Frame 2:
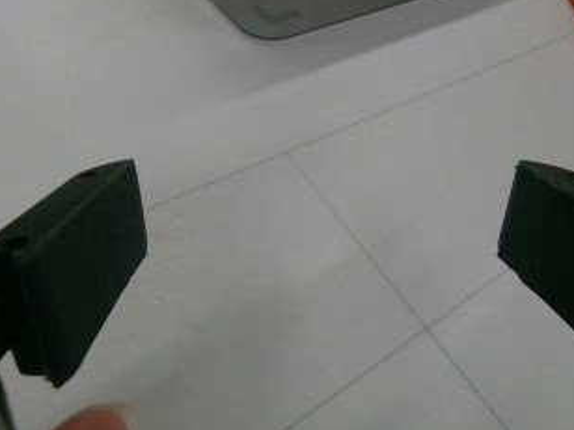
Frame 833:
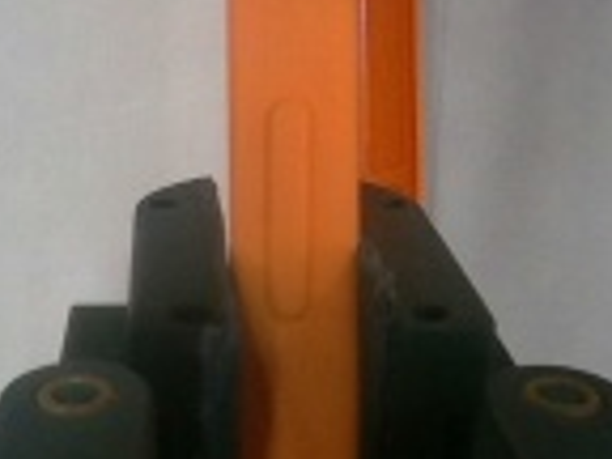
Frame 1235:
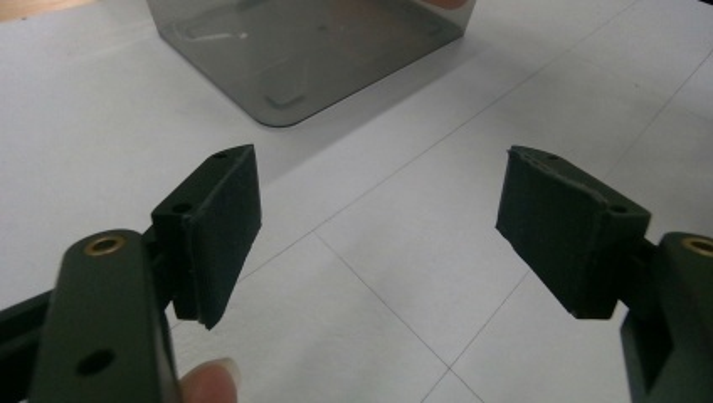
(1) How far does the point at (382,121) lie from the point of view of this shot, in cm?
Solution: 25.1 cm.
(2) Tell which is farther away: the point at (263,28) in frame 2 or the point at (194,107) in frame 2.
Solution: The point at (263,28) in frame 2.
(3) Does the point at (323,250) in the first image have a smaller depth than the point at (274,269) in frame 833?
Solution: Nope.
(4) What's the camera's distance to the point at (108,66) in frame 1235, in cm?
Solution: 26.0 cm.
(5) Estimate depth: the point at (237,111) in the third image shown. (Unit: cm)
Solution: 24.4 cm.
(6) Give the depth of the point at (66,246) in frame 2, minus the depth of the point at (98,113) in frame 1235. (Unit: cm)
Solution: -16.3 cm.
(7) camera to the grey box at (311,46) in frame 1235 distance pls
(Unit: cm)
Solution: 29.7 cm.
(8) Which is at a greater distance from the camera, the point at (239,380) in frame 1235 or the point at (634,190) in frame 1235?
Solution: The point at (634,190) in frame 1235.
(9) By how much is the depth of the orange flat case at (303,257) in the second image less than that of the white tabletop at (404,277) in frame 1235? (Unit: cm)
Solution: 10.9 cm.
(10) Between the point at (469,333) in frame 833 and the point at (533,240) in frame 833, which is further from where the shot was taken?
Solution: The point at (533,240) in frame 833.
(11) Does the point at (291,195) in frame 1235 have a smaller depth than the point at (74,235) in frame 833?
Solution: Nope.
